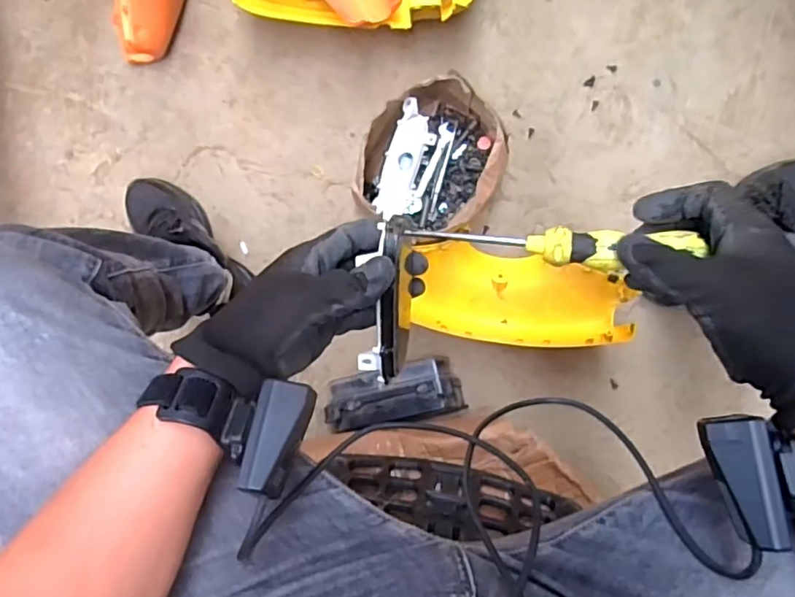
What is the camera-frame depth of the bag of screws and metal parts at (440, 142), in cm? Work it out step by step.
Edge pixels: (449, 74), (449, 231)
Real size parallel to the image plane: about 21.4 cm
Size in pixels = 231 - 74 = 157 px
Focal length: about 550 px
Distance from the camera = focal length * real size / size in pixels = 550 * 21.4 / 157 = 75.0 cm
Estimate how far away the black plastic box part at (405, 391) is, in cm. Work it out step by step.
Edge pixels: (324, 410), (460, 380)
Real size parallel to the image plane: about 18.7 cm
Size in pixels = sqrt((460 - 324)^2 + (410 - 380)^2) = 139 px
Distance from the camera = focal length * real size / size in pixels = 550 * 18.7 / 139 = 74.0 cm
